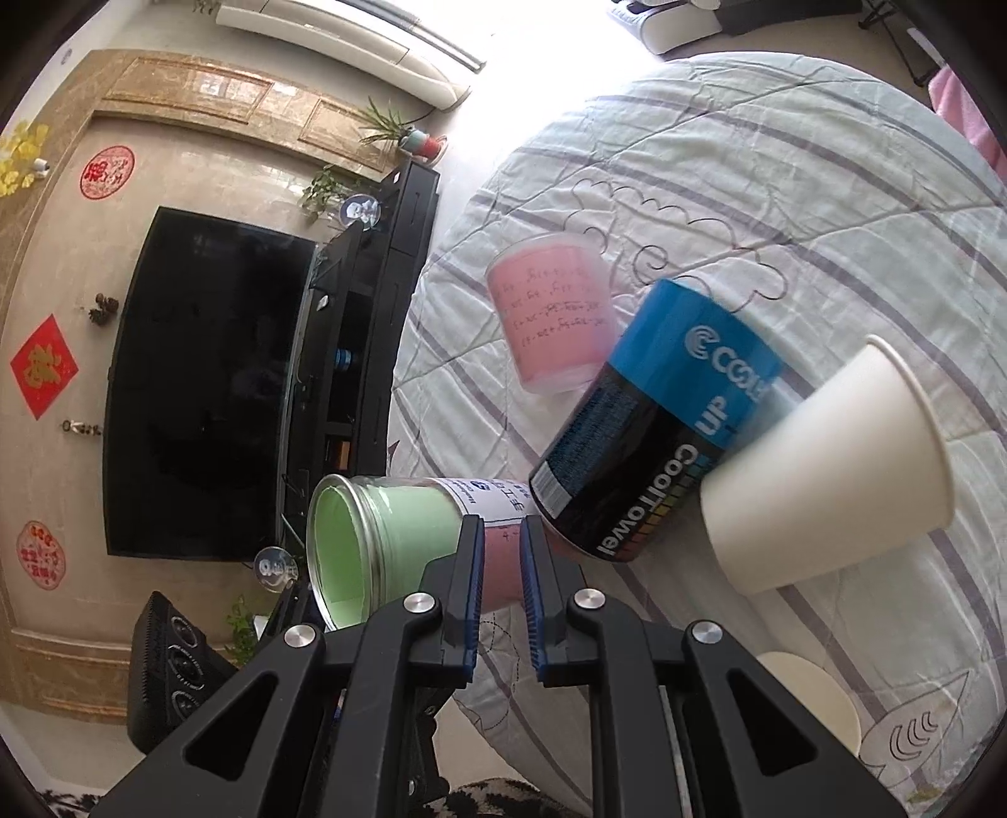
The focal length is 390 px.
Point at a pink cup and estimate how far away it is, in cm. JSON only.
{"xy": [547, 282], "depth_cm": 17.5}
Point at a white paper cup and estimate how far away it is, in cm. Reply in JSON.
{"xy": [823, 506], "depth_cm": 8.4}
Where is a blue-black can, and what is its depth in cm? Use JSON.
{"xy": [686, 373], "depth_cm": 12.0}
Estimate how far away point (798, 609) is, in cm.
11.8
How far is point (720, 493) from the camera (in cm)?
11.7
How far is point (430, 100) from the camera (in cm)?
176.5
